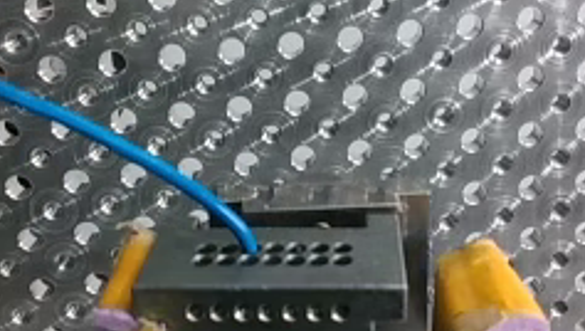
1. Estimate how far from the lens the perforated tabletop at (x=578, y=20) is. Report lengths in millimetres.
Depth: 247 mm.
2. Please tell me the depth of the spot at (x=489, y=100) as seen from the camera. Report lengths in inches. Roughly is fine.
The camera is 10 in from the spot at (x=489, y=100).
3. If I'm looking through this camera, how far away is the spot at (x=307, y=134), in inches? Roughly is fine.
Maybe 10 in.
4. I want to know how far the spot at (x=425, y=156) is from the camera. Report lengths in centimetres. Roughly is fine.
It's 26 cm away.
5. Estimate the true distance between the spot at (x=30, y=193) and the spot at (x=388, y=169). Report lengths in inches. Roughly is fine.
Somewhere around 5 in.
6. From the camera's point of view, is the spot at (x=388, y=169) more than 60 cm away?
No
